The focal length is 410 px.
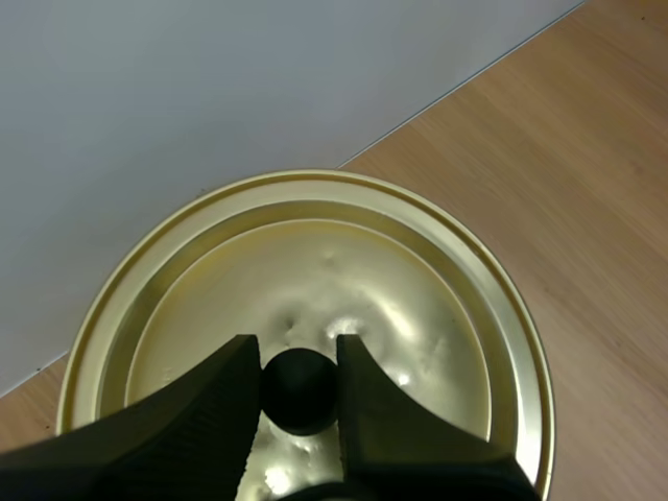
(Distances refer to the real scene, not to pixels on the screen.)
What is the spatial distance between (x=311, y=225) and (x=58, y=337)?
0.673 ft

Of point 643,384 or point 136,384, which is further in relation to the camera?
point 643,384

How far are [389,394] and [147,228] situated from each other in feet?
0.640

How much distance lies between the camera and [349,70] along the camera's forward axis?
0.239 m

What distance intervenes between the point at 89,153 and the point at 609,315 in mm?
361

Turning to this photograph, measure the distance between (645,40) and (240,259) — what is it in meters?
0.521

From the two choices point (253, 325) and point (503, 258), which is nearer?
point (253, 325)

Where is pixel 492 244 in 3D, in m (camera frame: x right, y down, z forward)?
(0.123, -0.004, 0.331)

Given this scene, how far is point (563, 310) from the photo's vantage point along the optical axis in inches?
12.45

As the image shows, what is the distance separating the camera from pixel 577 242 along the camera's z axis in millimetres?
339

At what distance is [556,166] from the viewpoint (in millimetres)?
366

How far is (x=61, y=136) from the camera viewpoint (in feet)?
0.478

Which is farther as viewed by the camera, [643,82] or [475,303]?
[643,82]

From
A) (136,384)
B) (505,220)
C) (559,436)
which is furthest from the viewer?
(505,220)

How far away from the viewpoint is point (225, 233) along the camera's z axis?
6.08 inches

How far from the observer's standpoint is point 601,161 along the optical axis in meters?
0.373

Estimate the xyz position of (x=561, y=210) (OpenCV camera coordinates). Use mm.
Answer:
(190, -34, 349)

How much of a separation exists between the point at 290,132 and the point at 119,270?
0.144m

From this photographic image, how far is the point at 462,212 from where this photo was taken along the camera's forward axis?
1.113 ft

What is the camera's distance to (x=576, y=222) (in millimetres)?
346

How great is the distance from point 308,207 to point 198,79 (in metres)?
0.073

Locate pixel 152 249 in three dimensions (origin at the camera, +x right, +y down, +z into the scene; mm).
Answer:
(-68, 0, 147)

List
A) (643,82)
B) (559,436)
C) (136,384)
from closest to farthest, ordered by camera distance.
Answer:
(136,384)
(559,436)
(643,82)
